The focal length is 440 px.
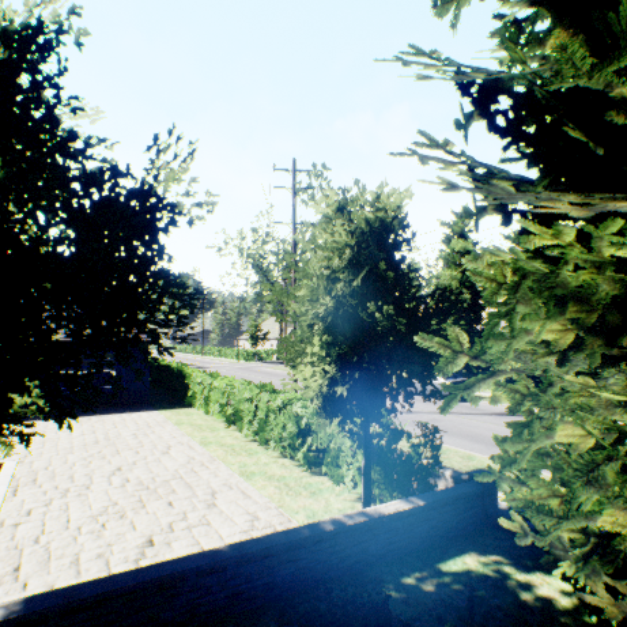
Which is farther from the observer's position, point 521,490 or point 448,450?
point 448,450

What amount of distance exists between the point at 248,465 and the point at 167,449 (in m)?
3.42

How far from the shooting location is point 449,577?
235 inches

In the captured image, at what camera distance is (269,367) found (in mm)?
50343

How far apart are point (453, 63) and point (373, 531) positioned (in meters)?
6.08

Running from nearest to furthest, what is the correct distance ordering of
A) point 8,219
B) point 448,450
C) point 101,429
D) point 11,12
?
point 8,219 < point 11,12 < point 448,450 < point 101,429

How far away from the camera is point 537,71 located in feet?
8.18

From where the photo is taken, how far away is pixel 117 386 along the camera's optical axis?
17.4ft

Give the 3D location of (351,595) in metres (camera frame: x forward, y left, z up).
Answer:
(5.59, -0.52, -3.85)

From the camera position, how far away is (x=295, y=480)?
1054 centimetres

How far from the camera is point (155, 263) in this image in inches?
258

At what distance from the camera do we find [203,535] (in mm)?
7662

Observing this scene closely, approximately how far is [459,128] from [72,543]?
8588mm

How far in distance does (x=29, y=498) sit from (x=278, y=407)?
6216mm

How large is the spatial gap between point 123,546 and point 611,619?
7.43m

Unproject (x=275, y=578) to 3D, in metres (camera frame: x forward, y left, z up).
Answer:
(5.64, 0.51, -3.60)

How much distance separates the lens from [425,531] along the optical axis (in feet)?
22.7

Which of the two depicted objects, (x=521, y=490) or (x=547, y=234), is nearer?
(x=547, y=234)

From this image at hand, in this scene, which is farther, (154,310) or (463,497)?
(463,497)

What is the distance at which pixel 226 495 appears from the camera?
962 centimetres

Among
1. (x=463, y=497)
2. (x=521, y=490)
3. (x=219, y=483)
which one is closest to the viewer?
(x=521, y=490)

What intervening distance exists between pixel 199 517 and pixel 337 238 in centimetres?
600

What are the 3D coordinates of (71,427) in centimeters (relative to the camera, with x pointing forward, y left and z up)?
(549, 295, -142)
